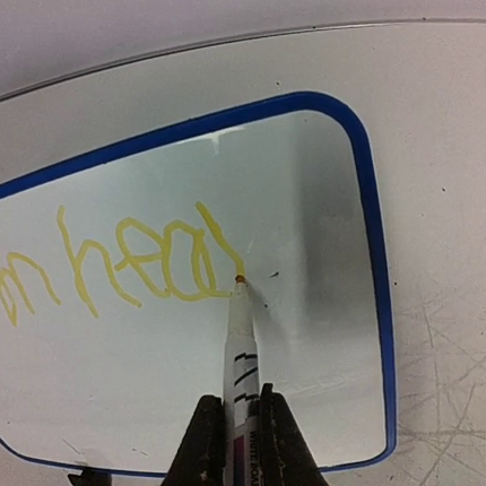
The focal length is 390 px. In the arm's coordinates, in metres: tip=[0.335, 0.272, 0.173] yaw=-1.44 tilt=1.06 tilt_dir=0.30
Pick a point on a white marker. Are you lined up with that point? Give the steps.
White marker: at (240, 339)
Going straight down, the gripper lands at: (301, 421)
Offset right in the image ≈ -0.004 m
Offset up in the image ≈ 0.021 m
Image right, in the arm's axes = (cos(yaw), sin(yaw)) = (cos(-1.44), sin(-1.44)) = (0.130, -0.991)
Image up, in the arm's axes = (-sin(yaw), cos(yaw)) = (0.991, 0.130)
Move = offset right * image right + offset up * image up = -0.004 * (0.130, -0.991) + 0.021 * (0.991, 0.130) = (0.020, 0.007) m
Target = tip + move = (0.335, 0.272) + (0.020, 0.007) = (0.355, 0.279) m
Distance to move = sqrt(0.020^2 + 0.007^2) = 0.021 m
Lined up (within 0.02 m)? 0.021 >= 0.02, so no
